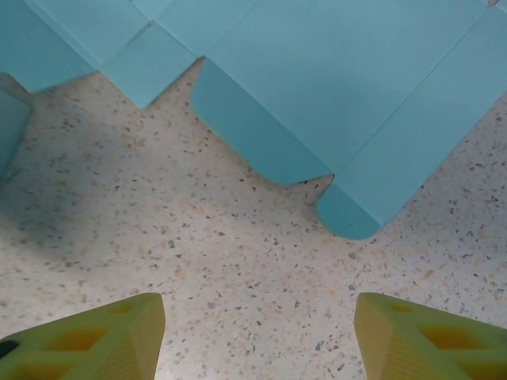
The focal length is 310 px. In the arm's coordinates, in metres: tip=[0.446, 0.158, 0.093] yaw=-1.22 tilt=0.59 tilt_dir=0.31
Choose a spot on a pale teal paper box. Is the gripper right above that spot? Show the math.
Pale teal paper box: at (361, 91)
Spot straight below the gripper: (255, 274)
Offset right in the picture ≈ 0.063 m
Offset up in the picture ≈ 0.104 m
Picture right, in the arm's axes = (cos(yaw), sin(yaw)) = (cos(-1.22), sin(-1.22)) = (0.344, -0.939)
Picture up, in the arm's axes = (-sin(yaw), cos(yaw)) = (0.939, 0.344)
Move = offset right × picture right + offset up × picture up = 0.063 × (0.344, -0.939) + 0.104 × (0.939, 0.344) = (0.119, -0.023) m
Goal = tip + move = (0.446, 0.158) + (0.119, -0.023) = (0.565, 0.135) m
Distance to move = √(0.119² + (-0.023)²) = 0.121 m
Lined up (within 0.02 m)? 0.121 ≥ 0.02, so no
